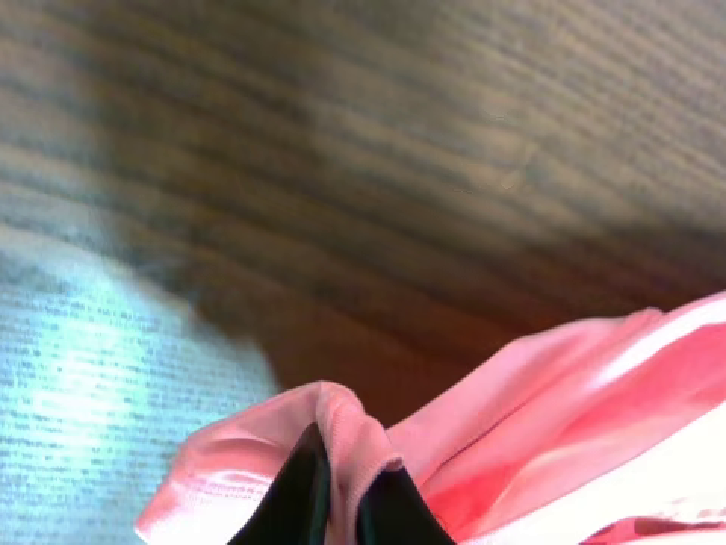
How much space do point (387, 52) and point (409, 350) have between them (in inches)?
3.80

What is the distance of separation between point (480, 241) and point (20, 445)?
6.16 inches

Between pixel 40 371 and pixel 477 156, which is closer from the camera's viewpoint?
pixel 40 371

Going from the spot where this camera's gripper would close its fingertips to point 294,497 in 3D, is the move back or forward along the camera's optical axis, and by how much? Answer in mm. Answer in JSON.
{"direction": "back", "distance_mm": 30}

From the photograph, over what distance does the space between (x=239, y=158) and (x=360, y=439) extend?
8.8cm

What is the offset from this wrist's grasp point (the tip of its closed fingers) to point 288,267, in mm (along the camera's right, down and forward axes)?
(-17, -36, 55)

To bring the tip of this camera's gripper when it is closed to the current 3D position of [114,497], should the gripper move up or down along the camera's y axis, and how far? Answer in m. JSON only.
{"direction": "down", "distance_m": 0.037}

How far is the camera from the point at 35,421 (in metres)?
0.136

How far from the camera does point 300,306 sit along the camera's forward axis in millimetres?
155

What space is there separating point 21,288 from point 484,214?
0.142 meters

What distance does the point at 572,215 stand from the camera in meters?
0.182

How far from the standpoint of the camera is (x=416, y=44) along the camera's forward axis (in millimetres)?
146

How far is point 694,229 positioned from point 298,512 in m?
0.208

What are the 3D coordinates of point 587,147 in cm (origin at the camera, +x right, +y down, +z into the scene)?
(7.9, -4.4, 17.7)

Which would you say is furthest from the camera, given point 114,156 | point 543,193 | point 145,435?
point 543,193

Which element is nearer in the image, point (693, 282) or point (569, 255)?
point (569, 255)

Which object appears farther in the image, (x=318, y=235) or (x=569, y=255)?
(x=569, y=255)

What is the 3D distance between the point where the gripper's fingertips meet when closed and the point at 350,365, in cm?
7.2

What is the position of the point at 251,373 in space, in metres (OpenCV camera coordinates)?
(-0.036, 0.032, 0.155)

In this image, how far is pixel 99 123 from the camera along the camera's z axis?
12.3 cm

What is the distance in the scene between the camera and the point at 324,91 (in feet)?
0.461

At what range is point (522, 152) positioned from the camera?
0.168m

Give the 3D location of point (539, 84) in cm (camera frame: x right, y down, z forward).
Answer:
(5.8, -6.2, 16.4)

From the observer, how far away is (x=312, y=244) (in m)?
0.151

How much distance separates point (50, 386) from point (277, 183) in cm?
8.7

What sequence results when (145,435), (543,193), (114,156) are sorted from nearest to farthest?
(114,156)
(145,435)
(543,193)

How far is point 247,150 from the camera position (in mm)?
137
